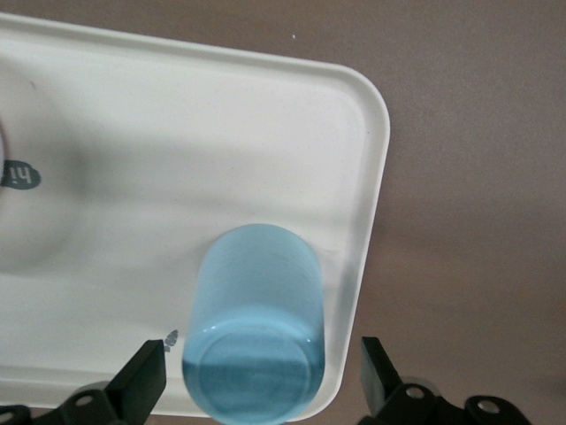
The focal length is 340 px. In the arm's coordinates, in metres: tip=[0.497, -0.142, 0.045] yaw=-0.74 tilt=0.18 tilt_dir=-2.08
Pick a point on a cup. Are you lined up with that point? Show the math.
Cup: at (256, 320)
Where the gripper would land: (264, 346)
Offset right in the picture ≈ -0.001 m
Offset up in the picture ≈ 0.035 m
Picture right, in the arm's axes = (cos(yaw), sin(yaw)) = (cos(-0.74), sin(-0.74)) = (0.738, -0.674)
Picture up, in the arm's axes = (-sin(yaw), cos(yaw)) = (0.674, 0.738)
Move = offset right · picture right + offset up · picture up = -0.001 · (0.738, -0.674) + 0.035 · (0.674, 0.738) = (0.023, 0.027) m
Goal = tip + move = (0.497, -0.142) + (0.023, 0.027) = (0.520, -0.115) m
Distance to move = √(0.023² + 0.027²) = 0.035 m
Lined up (within 0.02 m)? 0.035 ≥ 0.02, so no
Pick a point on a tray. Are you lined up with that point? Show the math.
Tray: at (177, 133)
Where the gripper would land: (264, 346)
Offset right in the picture ≈ -0.044 m
Offset up in the picture ≈ 0.099 m
Picture right, in the arm's axes = (cos(yaw), sin(yaw)) = (cos(-0.74), sin(-0.74)) = (0.738, -0.674)
Picture up, in the arm's axes = (-sin(yaw), cos(yaw)) = (0.674, 0.738)
Move = offset right · picture right + offset up · picture up = -0.044 · (0.738, -0.674) + 0.099 · (0.674, 0.738) = (0.034, 0.103) m
Goal = tip + move = (0.497, -0.142) + (0.034, 0.103) = (0.531, -0.039) m
Distance to move = √(0.034² + 0.103²) = 0.108 m
Lined up (within 0.02 m)? 0.108 ≥ 0.02, so no
